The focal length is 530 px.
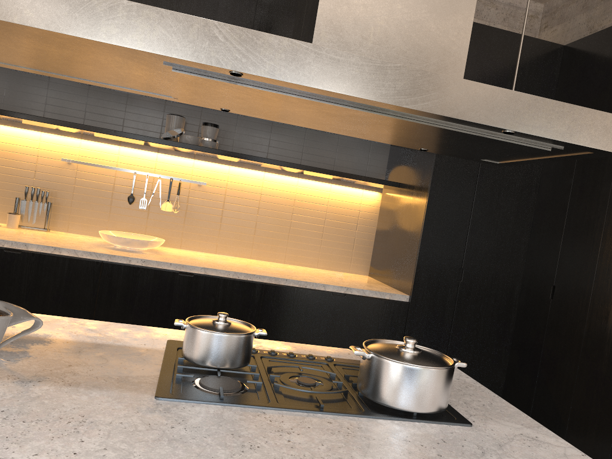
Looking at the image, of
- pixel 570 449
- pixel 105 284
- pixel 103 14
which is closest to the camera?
pixel 103 14

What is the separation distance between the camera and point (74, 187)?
4370mm

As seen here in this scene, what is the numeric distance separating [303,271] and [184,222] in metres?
1.11

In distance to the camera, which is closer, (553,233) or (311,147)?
(553,233)

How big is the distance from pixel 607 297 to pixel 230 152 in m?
2.82

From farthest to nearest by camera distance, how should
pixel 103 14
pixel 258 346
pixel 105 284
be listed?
pixel 105 284 → pixel 258 346 → pixel 103 14

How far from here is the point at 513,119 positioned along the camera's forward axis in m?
1.23

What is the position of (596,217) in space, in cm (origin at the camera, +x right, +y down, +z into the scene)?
(189, -8, 345)

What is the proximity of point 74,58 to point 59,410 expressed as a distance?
79 centimetres

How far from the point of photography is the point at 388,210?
4.68m

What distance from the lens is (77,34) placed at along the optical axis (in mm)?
1036

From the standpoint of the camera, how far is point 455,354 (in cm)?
403

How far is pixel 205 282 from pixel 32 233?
141 cm

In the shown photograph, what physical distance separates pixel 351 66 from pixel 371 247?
3831mm

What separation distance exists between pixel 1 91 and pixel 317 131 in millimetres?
2585

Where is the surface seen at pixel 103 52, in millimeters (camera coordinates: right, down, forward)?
(-438, -381, 1144)

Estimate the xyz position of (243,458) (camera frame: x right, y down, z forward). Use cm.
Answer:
(-12, 44, 102)

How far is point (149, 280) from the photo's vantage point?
3.55 metres

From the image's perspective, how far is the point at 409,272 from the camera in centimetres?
402

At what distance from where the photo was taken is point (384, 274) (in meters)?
4.52

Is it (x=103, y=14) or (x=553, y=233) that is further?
(x=553, y=233)

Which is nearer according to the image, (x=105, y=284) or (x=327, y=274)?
(x=105, y=284)

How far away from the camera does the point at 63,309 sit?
11.3 feet
